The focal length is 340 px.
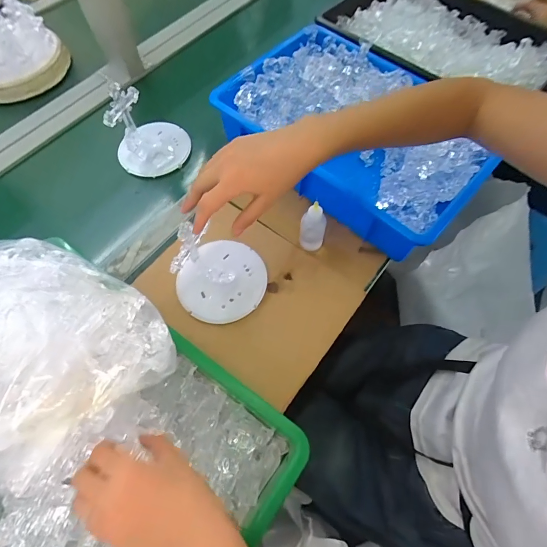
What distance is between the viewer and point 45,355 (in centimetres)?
29.6

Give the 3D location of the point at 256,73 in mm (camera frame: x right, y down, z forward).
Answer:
(-30, -345, 594)

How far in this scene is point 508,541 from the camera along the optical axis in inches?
10.53

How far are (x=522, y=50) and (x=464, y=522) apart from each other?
0.727 m

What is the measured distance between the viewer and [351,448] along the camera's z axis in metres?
0.503

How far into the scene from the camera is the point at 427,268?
77.9cm

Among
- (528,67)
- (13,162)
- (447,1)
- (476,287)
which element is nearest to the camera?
(528,67)

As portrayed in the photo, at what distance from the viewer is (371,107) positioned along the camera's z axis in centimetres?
33.7

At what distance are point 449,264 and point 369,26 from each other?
1.714 feet

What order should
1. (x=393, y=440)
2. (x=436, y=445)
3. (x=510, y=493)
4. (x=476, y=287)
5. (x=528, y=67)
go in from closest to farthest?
(x=510, y=493) → (x=436, y=445) → (x=393, y=440) → (x=528, y=67) → (x=476, y=287)

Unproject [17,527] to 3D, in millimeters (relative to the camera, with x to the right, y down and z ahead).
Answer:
(-232, 230, 312)

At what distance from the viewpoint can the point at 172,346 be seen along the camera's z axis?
347 mm

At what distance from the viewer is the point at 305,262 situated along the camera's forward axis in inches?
20.67

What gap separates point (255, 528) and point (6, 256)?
0.364 m

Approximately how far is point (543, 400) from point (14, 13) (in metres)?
1.032

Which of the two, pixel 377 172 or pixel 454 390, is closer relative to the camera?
pixel 454 390

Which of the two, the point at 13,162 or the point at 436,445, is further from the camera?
the point at 13,162

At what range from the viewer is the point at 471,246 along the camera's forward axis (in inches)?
31.55

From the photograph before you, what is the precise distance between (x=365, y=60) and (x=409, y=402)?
56.4 centimetres

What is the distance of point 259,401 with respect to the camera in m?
0.358

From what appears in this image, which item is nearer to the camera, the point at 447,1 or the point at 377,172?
the point at 377,172

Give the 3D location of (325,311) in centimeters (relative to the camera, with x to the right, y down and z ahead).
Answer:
(7.5, 5.4, 49.6)

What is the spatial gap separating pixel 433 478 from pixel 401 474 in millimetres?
44
